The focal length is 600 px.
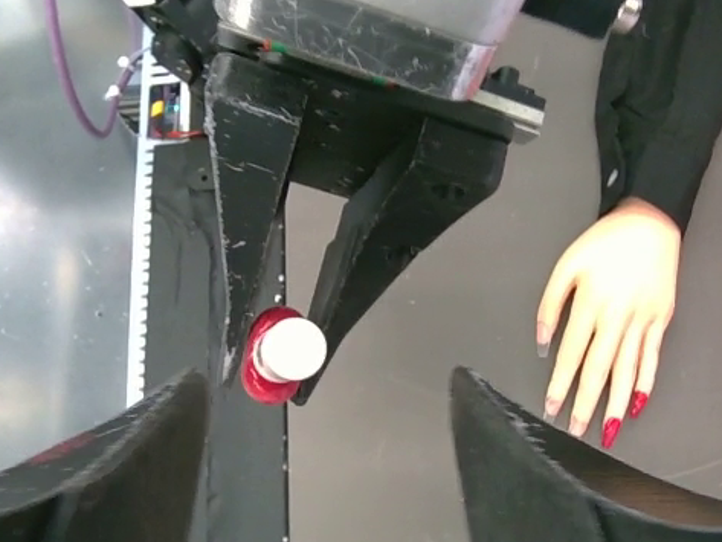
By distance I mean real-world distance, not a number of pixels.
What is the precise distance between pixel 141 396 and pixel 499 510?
41.8cm

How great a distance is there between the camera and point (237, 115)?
5.20 inches

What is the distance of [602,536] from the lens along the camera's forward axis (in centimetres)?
6.4

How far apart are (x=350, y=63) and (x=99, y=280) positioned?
46.1cm

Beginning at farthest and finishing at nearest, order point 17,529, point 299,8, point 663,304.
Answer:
point 663,304, point 299,8, point 17,529

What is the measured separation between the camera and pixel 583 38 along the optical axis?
523 mm

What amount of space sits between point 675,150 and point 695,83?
0.195 ft

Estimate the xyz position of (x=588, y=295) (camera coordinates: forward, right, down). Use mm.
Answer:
(435, 164, 18)

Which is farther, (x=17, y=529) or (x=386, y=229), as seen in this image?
(x=386, y=229)

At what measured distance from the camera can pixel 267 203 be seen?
159mm

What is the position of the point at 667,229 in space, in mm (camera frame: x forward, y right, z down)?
(434, 219, -29)

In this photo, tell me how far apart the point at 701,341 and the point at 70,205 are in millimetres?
524

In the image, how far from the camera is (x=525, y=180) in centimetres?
49.5

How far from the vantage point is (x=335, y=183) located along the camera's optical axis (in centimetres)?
20.8

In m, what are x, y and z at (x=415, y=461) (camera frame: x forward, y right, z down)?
(0.445, 0.041, 0.144)

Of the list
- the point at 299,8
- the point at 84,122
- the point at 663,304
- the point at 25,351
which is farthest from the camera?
the point at 84,122

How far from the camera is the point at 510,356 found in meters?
0.460

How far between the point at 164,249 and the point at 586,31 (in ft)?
1.479

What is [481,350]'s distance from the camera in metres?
0.463

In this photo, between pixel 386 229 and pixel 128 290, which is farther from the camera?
pixel 128 290

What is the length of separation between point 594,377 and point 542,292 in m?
0.078

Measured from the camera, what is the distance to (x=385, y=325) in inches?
18.60

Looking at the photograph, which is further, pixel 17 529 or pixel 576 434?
pixel 576 434
